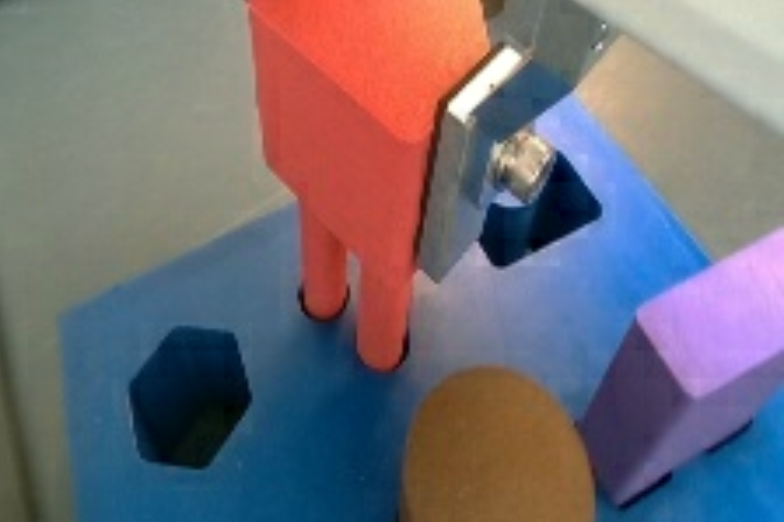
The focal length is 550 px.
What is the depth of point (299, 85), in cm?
12.9
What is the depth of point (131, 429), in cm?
18.5
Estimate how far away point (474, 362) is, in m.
0.186
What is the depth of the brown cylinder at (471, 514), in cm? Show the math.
Actual size: about 4.0 cm
Endpoints: (400, 514), (593, 514)
Apparent size = 593 - 400 = 193 px
Depth = focal length * actual size / apparent size = 550 * 4.0 / 193 = 11.4 cm
